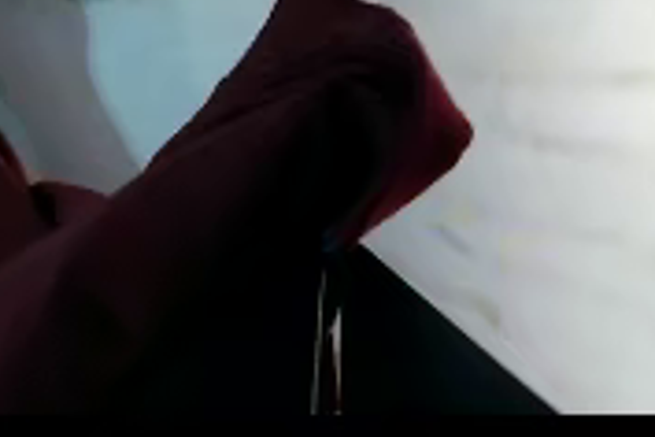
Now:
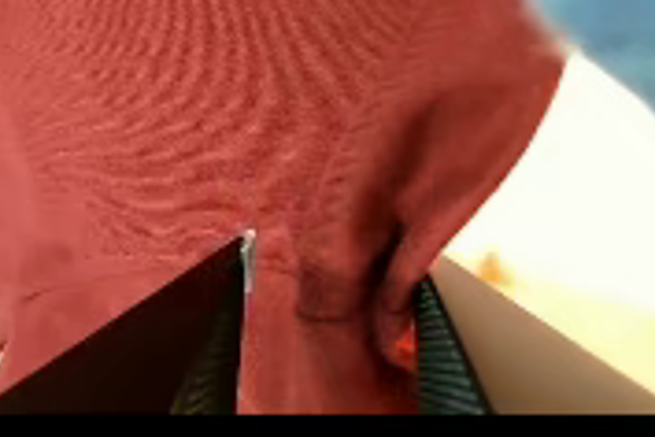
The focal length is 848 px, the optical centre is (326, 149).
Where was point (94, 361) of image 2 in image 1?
on the gripper
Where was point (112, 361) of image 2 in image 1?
on the gripper
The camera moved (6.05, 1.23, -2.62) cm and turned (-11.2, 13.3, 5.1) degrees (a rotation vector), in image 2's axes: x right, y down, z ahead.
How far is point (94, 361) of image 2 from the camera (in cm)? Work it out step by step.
In image 1: it moves with the camera, so can't triangulate
Depth by eye ≈ 13.3 cm
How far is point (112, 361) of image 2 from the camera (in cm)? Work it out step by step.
In image 1: it moves with the camera, so can't triangulate
Depth by eye ≈ 13.3 cm
